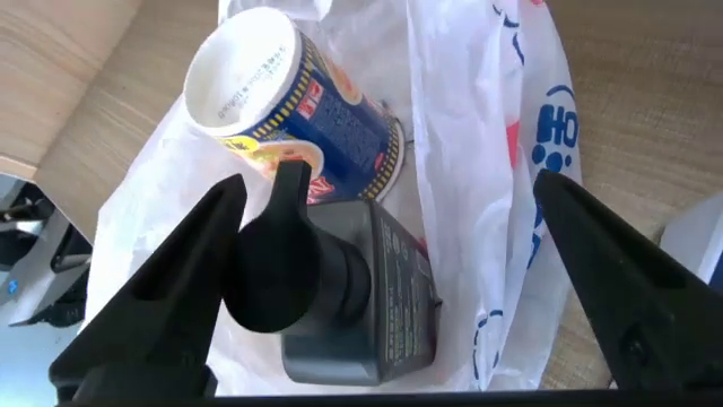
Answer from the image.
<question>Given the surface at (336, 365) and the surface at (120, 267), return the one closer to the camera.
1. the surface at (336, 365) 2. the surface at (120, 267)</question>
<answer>1</answer>
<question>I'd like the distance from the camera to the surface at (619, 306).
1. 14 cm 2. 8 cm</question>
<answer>2</answer>
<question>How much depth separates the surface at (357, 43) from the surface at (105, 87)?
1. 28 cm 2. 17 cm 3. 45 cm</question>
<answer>2</answer>
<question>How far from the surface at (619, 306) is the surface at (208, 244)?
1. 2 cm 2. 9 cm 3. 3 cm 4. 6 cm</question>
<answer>2</answer>
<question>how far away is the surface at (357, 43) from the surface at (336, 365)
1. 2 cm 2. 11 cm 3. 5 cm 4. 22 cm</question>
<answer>4</answer>
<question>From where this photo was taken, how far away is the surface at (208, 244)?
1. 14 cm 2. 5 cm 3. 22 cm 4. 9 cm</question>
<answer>4</answer>
